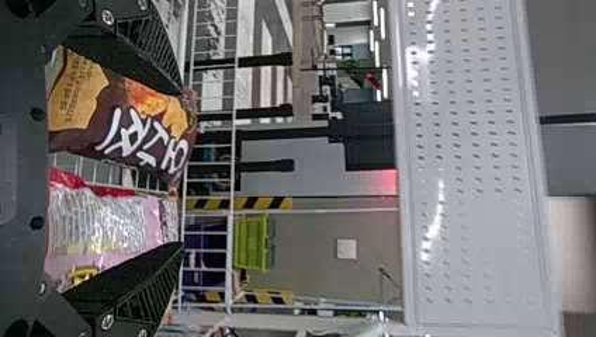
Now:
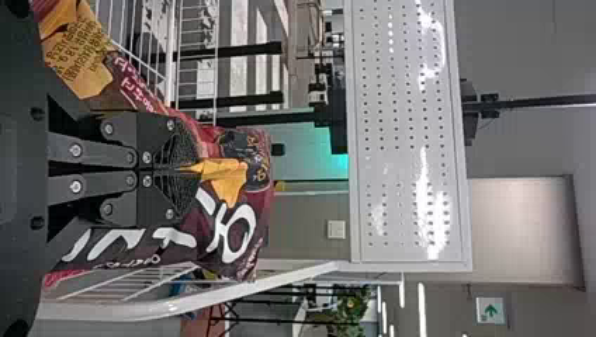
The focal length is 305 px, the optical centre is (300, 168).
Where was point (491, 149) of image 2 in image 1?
hidden
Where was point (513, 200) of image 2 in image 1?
hidden
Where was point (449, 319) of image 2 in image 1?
out of view
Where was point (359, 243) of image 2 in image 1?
[414, 299]
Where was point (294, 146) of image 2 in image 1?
[305, 162]
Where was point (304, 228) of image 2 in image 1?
[312, 248]
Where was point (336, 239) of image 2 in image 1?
[347, 259]
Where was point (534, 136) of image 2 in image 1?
[555, 154]
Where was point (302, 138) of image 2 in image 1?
[314, 153]
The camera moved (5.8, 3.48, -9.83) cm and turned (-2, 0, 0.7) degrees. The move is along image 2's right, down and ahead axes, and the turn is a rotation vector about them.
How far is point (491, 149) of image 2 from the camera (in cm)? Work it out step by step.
In image 1: hidden, so can't triangulate
Depth by eye: about 235.7 cm
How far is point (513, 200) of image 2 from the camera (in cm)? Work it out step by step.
In image 1: hidden, so can't triangulate
Depth by eye: about 170.7 cm
